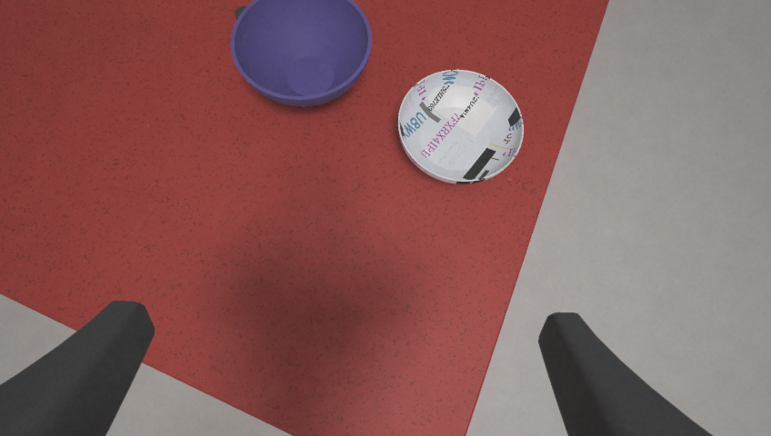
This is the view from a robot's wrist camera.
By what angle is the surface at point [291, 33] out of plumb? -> 41°
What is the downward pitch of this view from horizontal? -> 73°
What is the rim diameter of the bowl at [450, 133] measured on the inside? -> 113 millimeters
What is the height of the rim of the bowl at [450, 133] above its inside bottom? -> 28 millimeters
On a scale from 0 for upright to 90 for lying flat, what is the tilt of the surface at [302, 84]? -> 90°
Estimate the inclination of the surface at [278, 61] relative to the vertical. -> 47°
